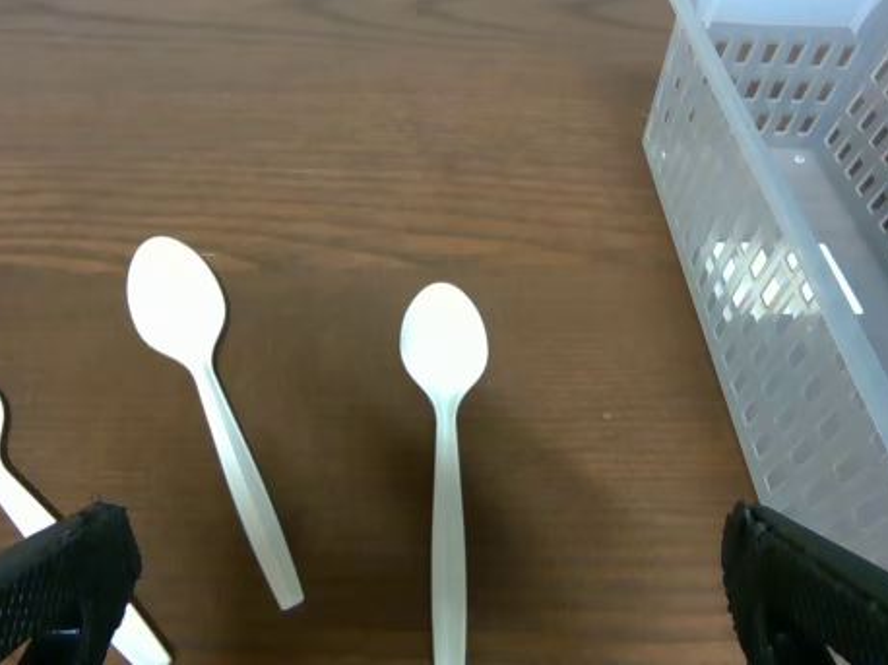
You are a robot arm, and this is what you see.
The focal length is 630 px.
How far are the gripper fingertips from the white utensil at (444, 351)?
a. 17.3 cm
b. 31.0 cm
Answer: a. 17.3 cm
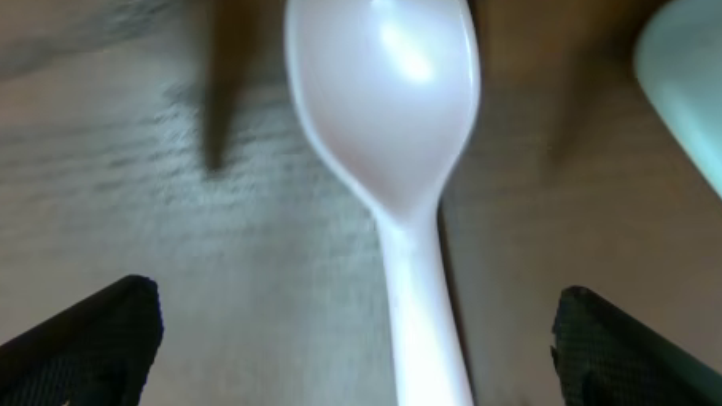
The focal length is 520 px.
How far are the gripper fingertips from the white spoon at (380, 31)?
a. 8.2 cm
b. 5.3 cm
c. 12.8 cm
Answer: b. 5.3 cm
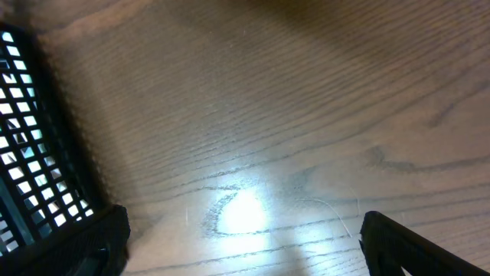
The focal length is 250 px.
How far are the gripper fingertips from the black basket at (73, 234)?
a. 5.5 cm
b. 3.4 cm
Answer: a. 5.5 cm
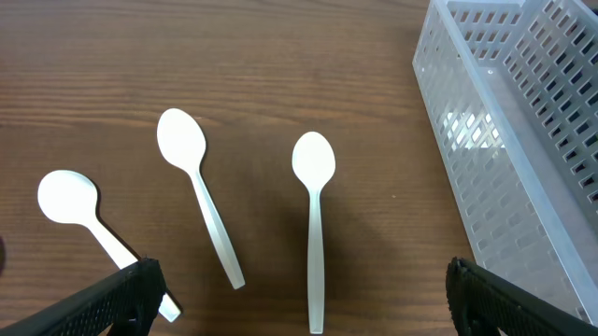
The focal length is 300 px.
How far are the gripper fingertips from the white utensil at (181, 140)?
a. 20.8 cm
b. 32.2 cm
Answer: a. 20.8 cm
